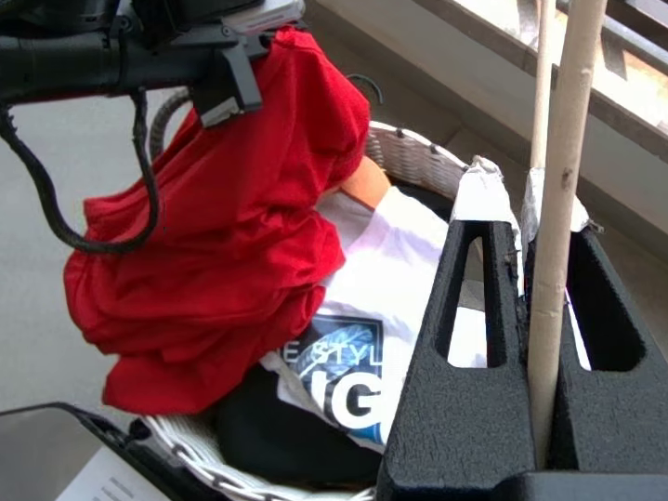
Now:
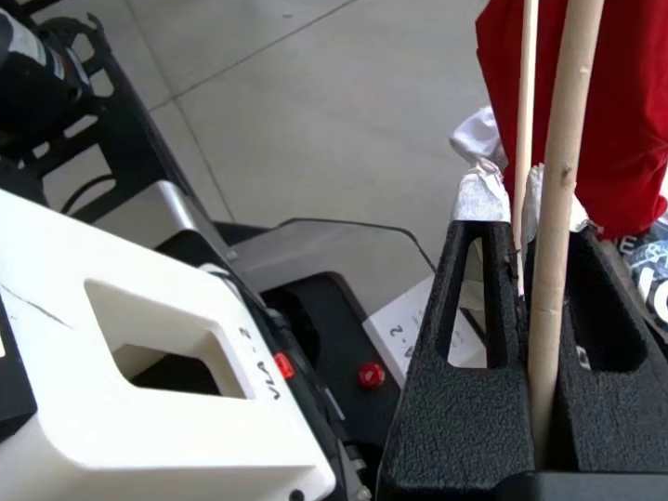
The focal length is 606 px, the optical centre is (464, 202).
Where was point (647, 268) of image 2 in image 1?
[317, 372]
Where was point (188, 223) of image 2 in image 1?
out of view
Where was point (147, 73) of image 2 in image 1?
out of view
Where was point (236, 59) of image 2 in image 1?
out of view
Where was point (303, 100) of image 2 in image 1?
out of view
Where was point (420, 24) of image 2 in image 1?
[81, 130]
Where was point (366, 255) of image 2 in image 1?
[11, 452]
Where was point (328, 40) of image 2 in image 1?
out of view
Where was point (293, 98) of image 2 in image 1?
out of view
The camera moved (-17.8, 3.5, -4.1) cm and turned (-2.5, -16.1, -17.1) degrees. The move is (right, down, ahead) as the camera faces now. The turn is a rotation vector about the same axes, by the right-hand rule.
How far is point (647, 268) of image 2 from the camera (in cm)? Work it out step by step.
In image 1: (317, 372)
Lens distortion: small
Without the rotation = (317, 372) rotated by (2.5, 16.1, 17.1) degrees = (451, 315)
Disparity in x = 451 - 647 = -196 px
Pixels from centre = 451 - 464 = -13 px
Depth = (focal length * move right - pixels from centre * move ahead) / disparity = (606 * (-17.8) - (-13) * (-4.1)) / (-196) = (-10786.8 - 53.3) / (-196) = -10840.1 / (-196) = 55.3 cm
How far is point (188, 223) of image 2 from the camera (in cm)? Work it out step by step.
In image 1: out of view, so can't triangulate
Estimated depth ~ 47.3 cm
